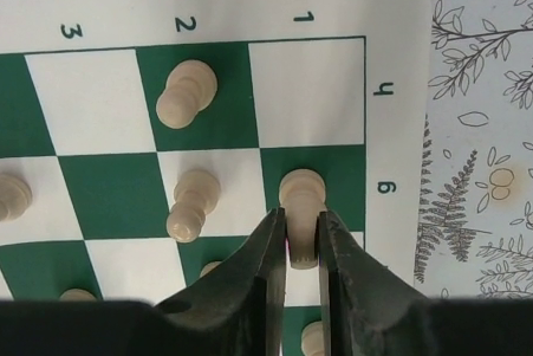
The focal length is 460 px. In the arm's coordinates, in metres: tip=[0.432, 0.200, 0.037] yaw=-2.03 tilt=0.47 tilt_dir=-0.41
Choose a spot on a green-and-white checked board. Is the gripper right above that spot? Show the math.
Green-and-white checked board: at (44, 77)
Going straight down, the gripper lands at: (299, 222)
Offset right in the picture ≈ -0.086 m
Offset up in the picture ≈ 0.043 m
Picture right, in the arm's axes = (cos(yaw), sin(yaw)) = (cos(-2.03), sin(-2.03)) = (-0.443, -0.896)
Picture up, in the arm's axes = (-sin(yaw), cos(yaw)) = (0.896, -0.443)
Move = offset right × picture right + offset up × picture up = -0.086 × (-0.443, -0.896) + 0.043 × (0.896, -0.443) = (0.077, 0.058) m
Goal = tip + move = (0.432, 0.200) + (0.077, 0.058) = (0.509, 0.258) m
Length of the move = √(0.077² + 0.058²) = 0.096 m
Lined up (within 0.02 m)? 0.096 ≥ 0.02, so no
